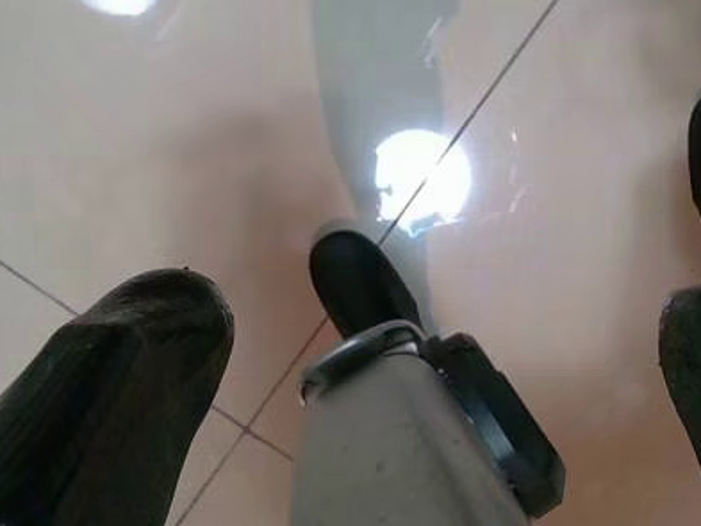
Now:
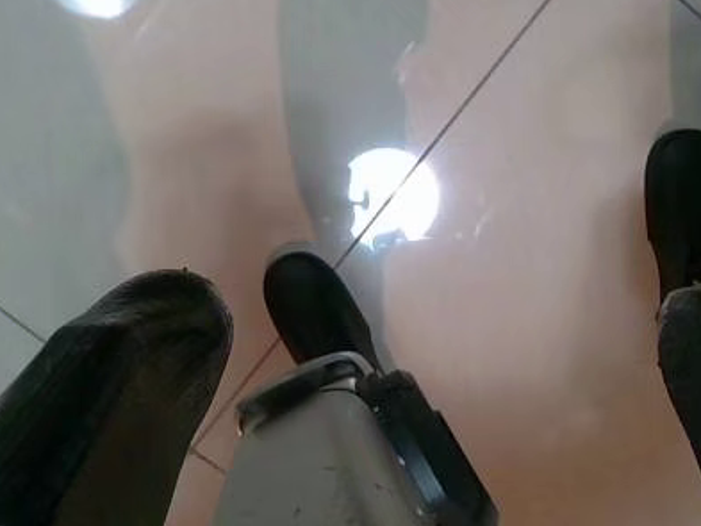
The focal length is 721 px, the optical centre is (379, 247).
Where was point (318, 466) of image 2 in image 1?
[397, 421]
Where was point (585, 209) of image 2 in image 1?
[629, 174]
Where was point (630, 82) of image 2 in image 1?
[669, 43]
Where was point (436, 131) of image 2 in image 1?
[472, 105]
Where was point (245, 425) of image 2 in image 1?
[307, 394]
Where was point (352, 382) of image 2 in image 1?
[412, 346]
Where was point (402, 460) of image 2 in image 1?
[470, 419]
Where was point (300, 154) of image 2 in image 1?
[339, 132]
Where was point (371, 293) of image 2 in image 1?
[416, 268]
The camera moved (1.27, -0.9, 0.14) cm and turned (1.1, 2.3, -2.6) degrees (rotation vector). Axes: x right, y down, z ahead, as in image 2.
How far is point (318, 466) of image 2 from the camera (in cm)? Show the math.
Match in image 1: (397, 421)
Lens distortion: small
Corrected for the turn = (397, 421) rotated by (-1.1, -2.3, 2.6) degrees = (360, 436)
Disparity in x = 360 − 318 = 42 px
Pixels from centre = 360 − 379 = -19 px
Depth = (focal length × move right − pixels from centre × move ahead) / disparity = (721 × 1.27 − (-19) × 0.14) / 42 = (915.67 − (-2.66)) / 42 = 918.33 / 42 = 21.9 cm
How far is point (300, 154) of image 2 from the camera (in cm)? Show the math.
Match in image 1: (339, 132)
Lens distortion: small
Corrected for the turn = (339, 132) rotated by (-1.1, -2.3, 2.6) degrees = (315, 143)
Disparity in x = 315 − 300 = 15 px
Pixels from centre = 315 − 379 = -64 px
Depth = (focal length × move right − pixels from centre × move ahead) / disparity = (721 × 1.27 − (-64) × 0.14) / 15 = (915.67 − (-8.96)) / 15 = 924.63 / 15 = 61.6 cm
